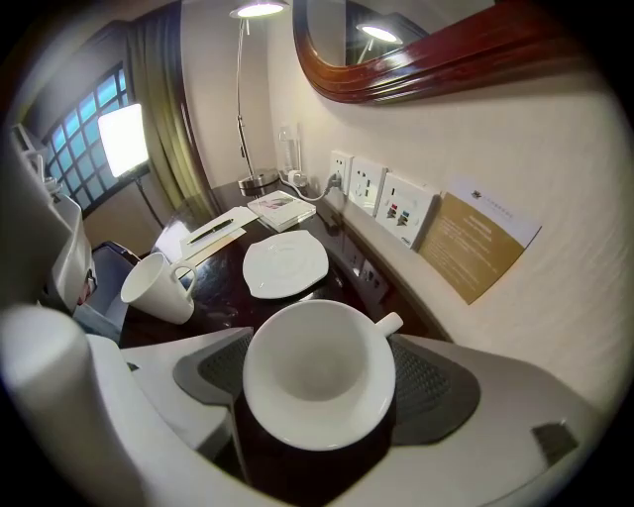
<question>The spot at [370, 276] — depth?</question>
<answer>238 mm</answer>
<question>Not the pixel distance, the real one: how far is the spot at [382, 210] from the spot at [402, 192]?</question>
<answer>50 mm</answer>
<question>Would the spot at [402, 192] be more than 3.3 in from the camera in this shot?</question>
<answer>Yes</answer>
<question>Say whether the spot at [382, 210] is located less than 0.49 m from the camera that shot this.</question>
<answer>Yes</answer>
